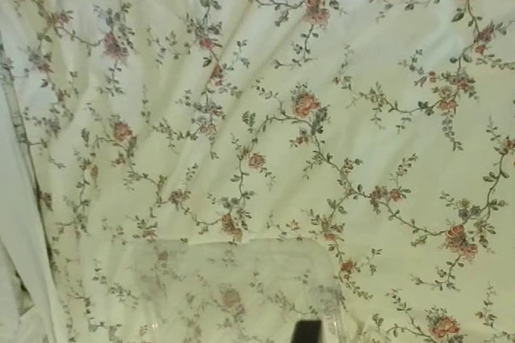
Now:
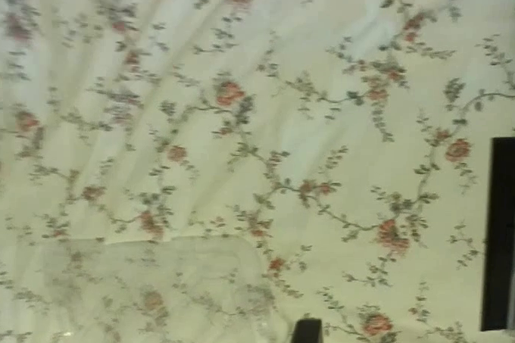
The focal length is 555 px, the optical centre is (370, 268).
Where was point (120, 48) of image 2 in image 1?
[206, 63]
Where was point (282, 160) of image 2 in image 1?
[355, 168]
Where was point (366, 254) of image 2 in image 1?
[435, 259]
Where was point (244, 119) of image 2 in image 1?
[319, 128]
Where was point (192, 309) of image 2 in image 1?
[268, 307]
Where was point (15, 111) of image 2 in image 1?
[112, 122]
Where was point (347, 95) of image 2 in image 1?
[417, 105]
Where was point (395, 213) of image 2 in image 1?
[464, 219]
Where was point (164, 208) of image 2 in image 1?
[243, 212]
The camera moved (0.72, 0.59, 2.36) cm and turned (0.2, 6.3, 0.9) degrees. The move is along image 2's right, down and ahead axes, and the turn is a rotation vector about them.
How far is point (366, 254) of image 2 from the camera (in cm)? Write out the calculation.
Match in image 1: (435, 259)
Lens distortion: small
Without the rotation = (435, 259) rotated by (-0.2, -6.3, -0.9) degrees = (374, 260)
Shift in x = 374 − 366 = 8 px, too small to triangulate
Depth by eye ≈ 64.1 cm
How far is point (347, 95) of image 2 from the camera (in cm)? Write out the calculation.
Match in image 1: (417, 105)
Lens distortion: small
Without the rotation = (417, 105) rotated by (-0.2, -6.3, -0.9) degrees = (353, 107)
Shift in y = 107 − 95 = 12 px
Pixels from centre = 107 − 268 = -161 px
Depth = (focal length × move down − pixels from centre × move ahead) ÷ shift = (555 × 0.59 − (-161) × 2.36) ÷ 12 = (327.45 − (-379.96)) ÷ 12 = 707.41 ÷ 12 = 59.0 cm
